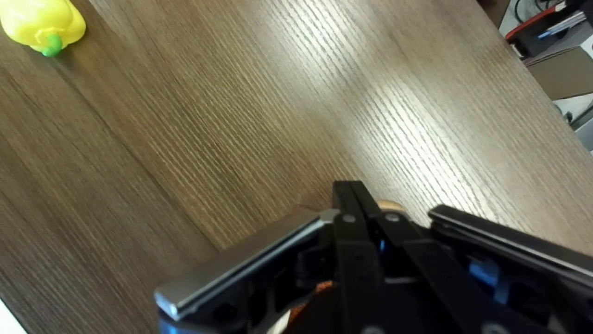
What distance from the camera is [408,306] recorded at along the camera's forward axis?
3.36 inches

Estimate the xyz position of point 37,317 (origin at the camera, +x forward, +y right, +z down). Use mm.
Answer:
(283, -216, 125)

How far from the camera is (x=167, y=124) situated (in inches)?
11.07

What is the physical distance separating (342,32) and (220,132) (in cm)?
13.0

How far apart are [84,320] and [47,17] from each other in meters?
0.239

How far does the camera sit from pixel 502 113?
0.281 metres

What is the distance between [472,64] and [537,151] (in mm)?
90

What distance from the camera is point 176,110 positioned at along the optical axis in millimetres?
281

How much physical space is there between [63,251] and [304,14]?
0.918ft

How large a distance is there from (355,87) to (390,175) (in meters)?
0.078

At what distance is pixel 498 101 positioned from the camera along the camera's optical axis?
282 millimetres

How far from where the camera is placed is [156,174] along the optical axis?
28.1 cm

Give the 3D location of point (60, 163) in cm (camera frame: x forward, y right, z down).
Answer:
(28.1, -19.5, -0.4)

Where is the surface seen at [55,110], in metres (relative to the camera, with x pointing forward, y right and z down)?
(0.281, -0.199, -0.048)

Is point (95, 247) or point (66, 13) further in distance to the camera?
point (95, 247)

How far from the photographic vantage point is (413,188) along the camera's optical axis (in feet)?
0.922

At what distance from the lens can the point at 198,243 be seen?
0.282m

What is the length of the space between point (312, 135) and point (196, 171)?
10.0cm

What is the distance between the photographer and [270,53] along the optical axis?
281 millimetres

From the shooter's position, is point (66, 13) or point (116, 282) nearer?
point (66, 13)
